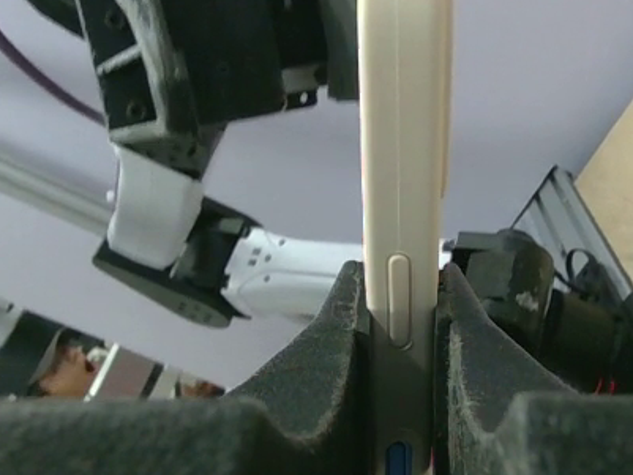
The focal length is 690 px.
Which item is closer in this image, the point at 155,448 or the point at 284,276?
the point at 155,448

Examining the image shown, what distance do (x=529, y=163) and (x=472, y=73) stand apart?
0.419ft

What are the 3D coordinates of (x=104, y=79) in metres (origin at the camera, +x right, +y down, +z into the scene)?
(-0.067, -0.051, 0.229)

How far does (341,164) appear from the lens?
2.516 ft

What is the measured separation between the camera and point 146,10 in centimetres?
18.5

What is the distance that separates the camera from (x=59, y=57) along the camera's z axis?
75.9cm

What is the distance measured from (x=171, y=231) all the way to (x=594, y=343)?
32.1 centimetres

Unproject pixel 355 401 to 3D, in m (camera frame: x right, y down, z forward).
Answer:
(0.005, 0.018, 0.078)

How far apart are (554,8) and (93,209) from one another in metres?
0.576

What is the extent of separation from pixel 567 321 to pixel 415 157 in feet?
1.401

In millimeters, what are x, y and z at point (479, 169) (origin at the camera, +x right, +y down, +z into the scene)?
(188, -78, 768)

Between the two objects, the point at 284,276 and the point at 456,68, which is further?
the point at 456,68

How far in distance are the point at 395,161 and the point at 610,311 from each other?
47.0cm

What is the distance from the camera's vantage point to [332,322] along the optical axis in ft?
0.354

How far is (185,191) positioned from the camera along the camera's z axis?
46.7 cm

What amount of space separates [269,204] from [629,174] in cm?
39.6

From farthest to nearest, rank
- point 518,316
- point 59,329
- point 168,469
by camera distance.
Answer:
1. point 59,329
2. point 518,316
3. point 168,469

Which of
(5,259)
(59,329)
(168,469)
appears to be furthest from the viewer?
(59,329)

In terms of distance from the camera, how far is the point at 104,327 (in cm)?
107.8

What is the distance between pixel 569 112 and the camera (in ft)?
2.355

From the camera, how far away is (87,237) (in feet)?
3.247

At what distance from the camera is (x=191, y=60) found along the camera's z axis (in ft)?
0.788

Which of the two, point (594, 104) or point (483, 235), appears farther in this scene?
point (594, 104)
